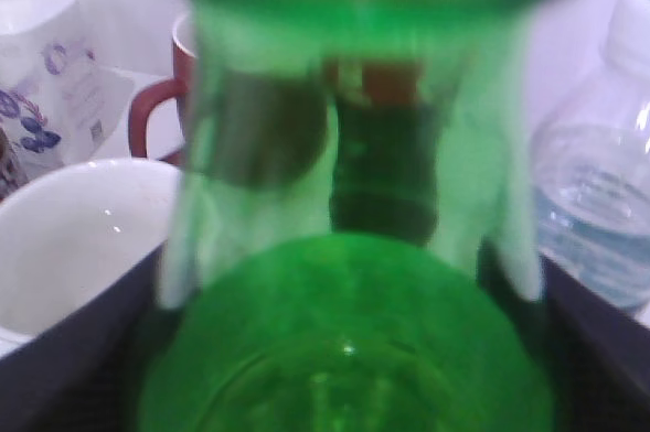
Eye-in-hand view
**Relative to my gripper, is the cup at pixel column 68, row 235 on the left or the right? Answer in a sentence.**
The cup at pixel column 68, row 235 is positioned to the gripper's left.

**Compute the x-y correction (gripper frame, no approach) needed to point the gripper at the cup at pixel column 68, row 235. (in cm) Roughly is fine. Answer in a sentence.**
The sideways and vertical offset from the gripper's axis to the cup at pixel column 68, row 235 is 10 centimetres left and 4 centimetres down.

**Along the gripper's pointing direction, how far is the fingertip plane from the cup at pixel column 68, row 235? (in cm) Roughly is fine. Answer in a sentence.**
The forward distance from the fingertips along the gripper's axis to the cup at pixel column 68, row 235 is 8 centimetres.

